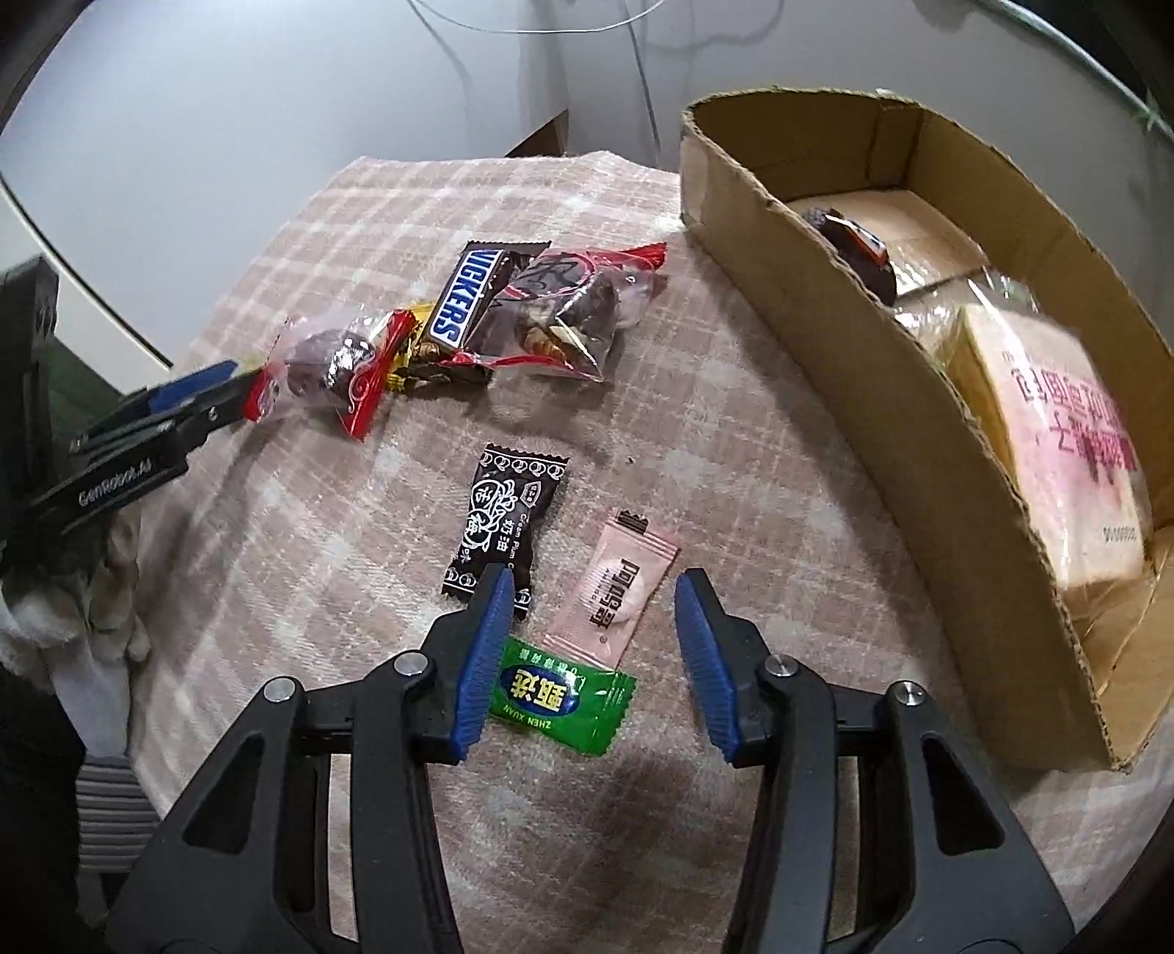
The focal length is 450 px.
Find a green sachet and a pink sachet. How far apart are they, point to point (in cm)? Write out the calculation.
Green sachet: pixel (577, 704), depth ≈ 11.0 cm
Pink sachet: pixel (593, 630), depth ≈ 12.2 cm
Difference across the image ≈ 1.8 cm
Depth difference = 12.2 - 11.0 = 1.2 cm
Straight-line distance = √(difference across the image² + depth difference²) = √(1.8² + 1.2²) = 2.2 cm
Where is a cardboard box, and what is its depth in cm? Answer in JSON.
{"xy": [760, 150], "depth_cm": 15.8}
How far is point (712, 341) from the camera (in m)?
0.16
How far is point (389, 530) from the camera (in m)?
0.14
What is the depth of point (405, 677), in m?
0.07
